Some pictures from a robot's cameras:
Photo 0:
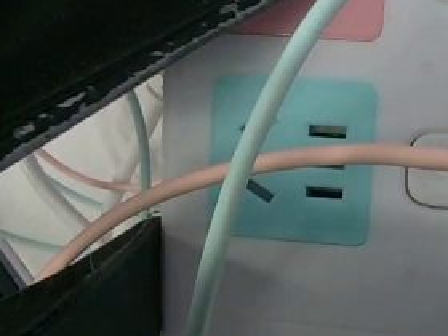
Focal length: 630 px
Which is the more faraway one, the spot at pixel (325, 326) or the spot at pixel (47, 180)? spot at pixel (47, 180)
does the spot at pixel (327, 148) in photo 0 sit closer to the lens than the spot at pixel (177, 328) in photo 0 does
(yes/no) Yes.
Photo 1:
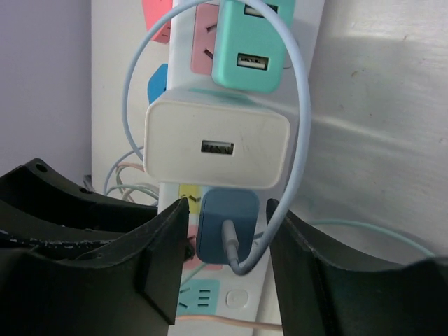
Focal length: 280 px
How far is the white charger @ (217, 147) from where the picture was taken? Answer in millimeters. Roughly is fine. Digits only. 109
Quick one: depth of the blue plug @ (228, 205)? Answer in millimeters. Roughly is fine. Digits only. 128
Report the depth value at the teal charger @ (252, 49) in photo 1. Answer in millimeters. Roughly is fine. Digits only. 111
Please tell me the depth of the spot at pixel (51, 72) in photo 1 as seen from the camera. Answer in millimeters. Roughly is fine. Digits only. 534
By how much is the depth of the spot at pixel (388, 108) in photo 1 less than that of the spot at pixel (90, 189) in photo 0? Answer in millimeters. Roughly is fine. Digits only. 187
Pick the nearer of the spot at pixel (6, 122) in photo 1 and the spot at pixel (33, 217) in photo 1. spot at pixel (33, 217) in photo 1
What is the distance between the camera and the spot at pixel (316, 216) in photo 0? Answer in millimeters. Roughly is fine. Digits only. 128
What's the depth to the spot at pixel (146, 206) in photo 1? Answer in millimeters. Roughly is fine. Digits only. 205
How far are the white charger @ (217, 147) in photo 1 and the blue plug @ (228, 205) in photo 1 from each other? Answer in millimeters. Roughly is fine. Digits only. 32
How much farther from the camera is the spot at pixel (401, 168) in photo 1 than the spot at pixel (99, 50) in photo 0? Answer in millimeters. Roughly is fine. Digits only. 30
